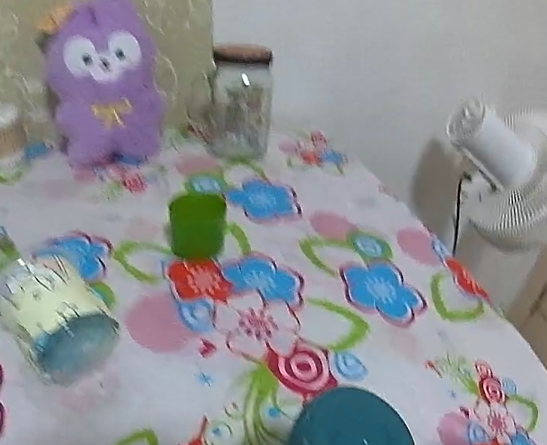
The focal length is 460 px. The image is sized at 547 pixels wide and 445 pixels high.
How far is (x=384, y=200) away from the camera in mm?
572

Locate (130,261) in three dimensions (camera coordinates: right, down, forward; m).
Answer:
(-0.130, 0.034, 0.409)

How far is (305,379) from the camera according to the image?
325mm

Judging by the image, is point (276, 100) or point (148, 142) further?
point (276, 100)

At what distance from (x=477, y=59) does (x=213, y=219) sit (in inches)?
29.62

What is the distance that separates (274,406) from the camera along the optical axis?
30.1cm

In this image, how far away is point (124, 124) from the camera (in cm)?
54.4

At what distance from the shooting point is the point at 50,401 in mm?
274

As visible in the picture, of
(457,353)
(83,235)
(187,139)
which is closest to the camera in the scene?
(457,353)

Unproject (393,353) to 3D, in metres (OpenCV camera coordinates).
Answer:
(0.101, 0.101, 0.359)

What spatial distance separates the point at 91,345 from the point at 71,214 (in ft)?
0.717

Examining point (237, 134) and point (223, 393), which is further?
point (237, 134)

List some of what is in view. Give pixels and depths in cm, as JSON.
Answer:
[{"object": "purple plush", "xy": [105, 96], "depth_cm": 52.4}]

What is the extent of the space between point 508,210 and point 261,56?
520mm

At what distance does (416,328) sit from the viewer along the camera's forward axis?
0.388 metres

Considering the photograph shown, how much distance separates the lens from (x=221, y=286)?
39.5 cm

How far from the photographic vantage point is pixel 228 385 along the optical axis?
309mm

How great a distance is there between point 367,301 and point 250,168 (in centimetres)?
25.5
